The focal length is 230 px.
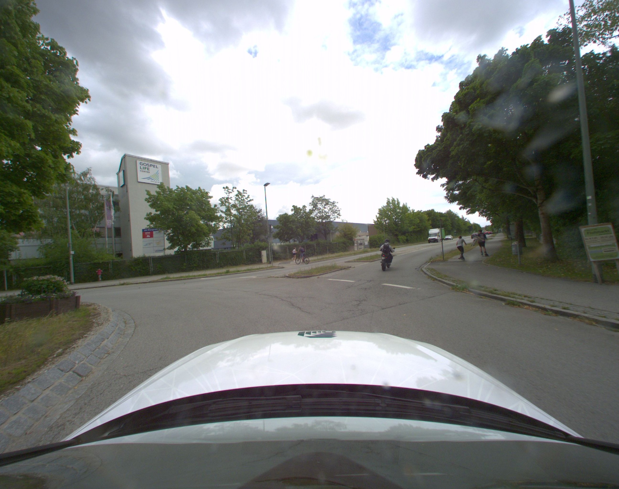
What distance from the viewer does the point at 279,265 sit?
22.4m

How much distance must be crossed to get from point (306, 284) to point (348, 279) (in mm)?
2020

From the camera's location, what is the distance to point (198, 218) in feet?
73.5

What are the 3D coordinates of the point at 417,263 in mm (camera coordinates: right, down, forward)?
(6812, 1339, 15167)

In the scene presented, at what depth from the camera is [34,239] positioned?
31.7 m

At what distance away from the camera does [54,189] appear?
6734 millimetres

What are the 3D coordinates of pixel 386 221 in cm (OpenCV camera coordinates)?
(1786, -535, 5721)

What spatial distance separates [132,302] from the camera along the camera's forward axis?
333 inches

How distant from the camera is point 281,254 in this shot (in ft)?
96.7

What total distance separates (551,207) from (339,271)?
1088cm

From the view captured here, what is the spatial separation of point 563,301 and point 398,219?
55.0m

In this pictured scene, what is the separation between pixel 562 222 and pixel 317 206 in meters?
28.5

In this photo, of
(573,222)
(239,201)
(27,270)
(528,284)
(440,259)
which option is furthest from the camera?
(239,201)

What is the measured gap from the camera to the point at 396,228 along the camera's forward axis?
172ft

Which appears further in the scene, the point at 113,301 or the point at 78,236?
the point at 78,236

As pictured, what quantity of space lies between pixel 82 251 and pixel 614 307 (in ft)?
98.7

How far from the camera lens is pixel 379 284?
8.60 meters

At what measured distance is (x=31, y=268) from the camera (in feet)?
61.2

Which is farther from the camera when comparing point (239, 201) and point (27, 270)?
point (239, 201)

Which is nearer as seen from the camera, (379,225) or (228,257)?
(228,257)

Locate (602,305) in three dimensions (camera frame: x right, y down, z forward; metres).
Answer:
(5.41, 1.16, 4.34)

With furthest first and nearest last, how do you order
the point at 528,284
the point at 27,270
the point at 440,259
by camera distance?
the point at 27,270 > the point at 440,259 > the point at 528,284

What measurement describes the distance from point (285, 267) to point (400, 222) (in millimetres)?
40148
